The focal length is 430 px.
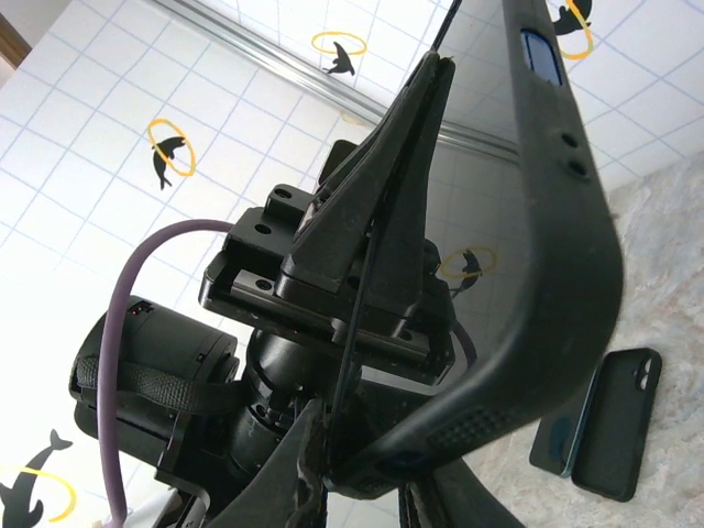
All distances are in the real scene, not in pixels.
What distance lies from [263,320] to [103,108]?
74.6 centimetres

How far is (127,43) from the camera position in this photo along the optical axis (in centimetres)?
74.0

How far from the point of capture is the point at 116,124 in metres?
0.717

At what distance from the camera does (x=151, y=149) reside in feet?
2.370

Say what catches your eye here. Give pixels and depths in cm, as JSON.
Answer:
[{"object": "black phone case", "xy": [561, 219], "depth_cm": 4.2}]

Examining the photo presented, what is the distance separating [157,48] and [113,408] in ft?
2.473

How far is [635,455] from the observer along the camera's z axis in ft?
1.278

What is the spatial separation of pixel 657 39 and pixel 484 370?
560 millimetres

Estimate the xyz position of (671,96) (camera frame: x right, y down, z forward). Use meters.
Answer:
(0.366, -0.196, 0.494)

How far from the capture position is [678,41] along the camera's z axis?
43.8cm

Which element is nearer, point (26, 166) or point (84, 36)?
point (26, 166)

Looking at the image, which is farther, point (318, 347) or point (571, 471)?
point (571, 471)

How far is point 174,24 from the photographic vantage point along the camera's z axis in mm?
760

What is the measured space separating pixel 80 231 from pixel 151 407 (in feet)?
2.005

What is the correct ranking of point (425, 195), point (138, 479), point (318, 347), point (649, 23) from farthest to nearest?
1. point (138, 479)
2. point (649, 23)
3. point (318, 347)
4. point (425, 195)

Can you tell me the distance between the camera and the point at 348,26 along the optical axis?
2.097ft

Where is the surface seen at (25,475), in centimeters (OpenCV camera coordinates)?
(-48.0, 30.7, 61.9)

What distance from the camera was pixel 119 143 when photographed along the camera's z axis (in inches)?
28.12
